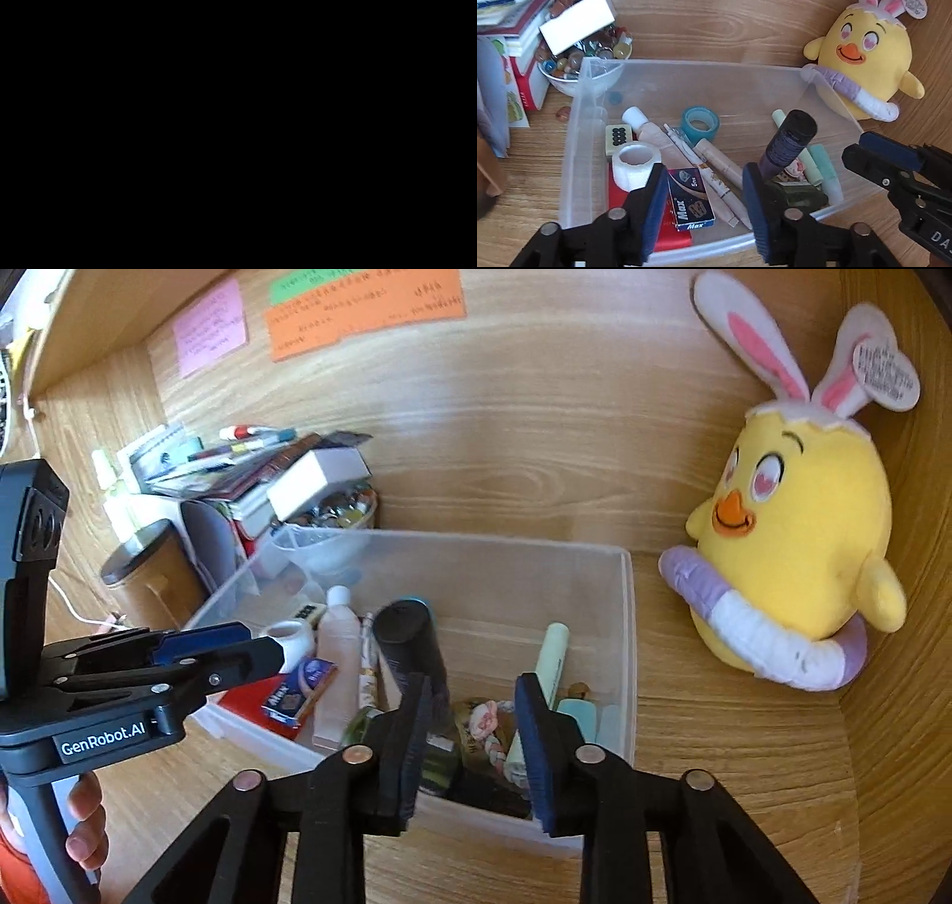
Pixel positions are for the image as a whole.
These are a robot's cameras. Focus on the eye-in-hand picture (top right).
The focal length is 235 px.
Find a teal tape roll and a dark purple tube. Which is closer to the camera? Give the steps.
Teal tape roll: pixel (700, 125), depth ≈ 24.6 cm
Dark purple tube: pixel (786, 146), depth ≈ 16.3 cm
Depths: 16.3 < 24.6
Closer: dark purple tube
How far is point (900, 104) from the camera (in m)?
0.300
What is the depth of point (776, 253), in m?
0.065
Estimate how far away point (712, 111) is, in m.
0.249
